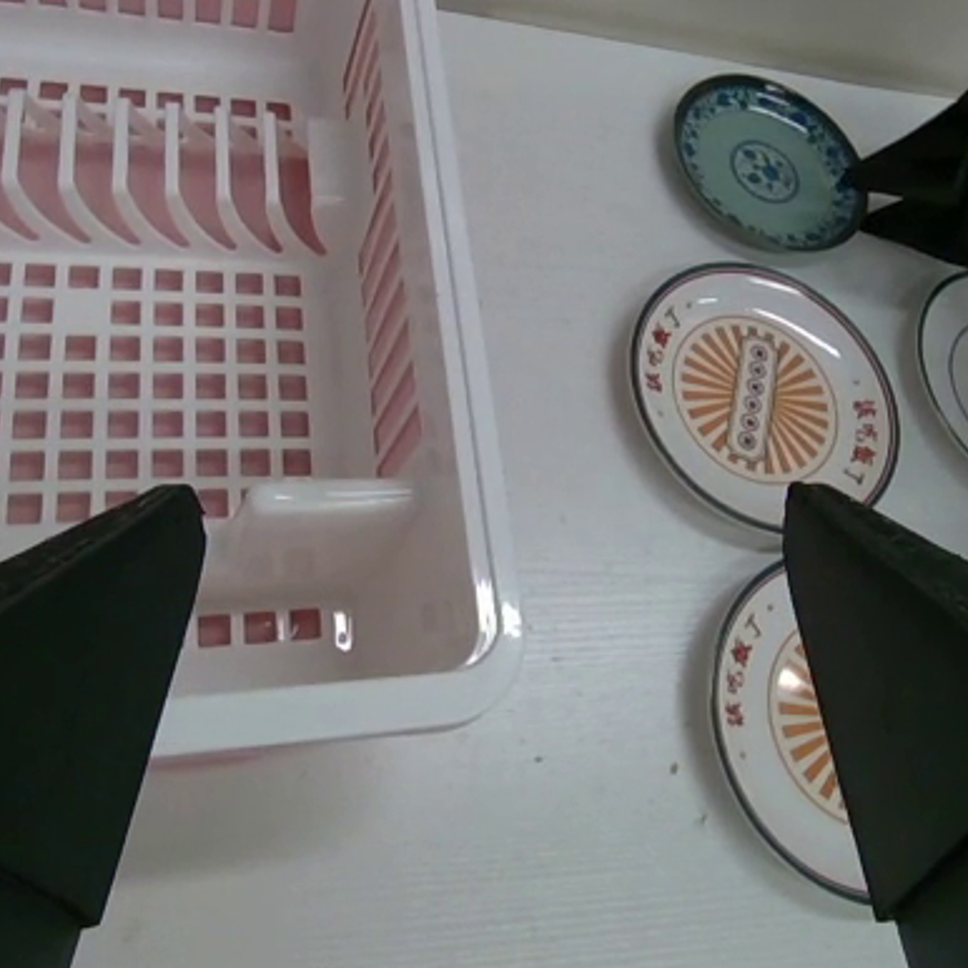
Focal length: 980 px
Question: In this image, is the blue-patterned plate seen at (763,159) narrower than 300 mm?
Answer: yes

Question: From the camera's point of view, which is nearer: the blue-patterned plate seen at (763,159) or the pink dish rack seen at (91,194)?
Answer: Of the blue-patterned plate seen at (763,159) and the pink dish rack seen at (91,194), the camera is closer to the pink dish rack.

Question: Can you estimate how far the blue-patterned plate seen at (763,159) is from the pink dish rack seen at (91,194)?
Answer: The distance separating the pink dish rack seen at (91,194) and the blue-patterned plate seen at (763,159) is roughly 0.439 m.

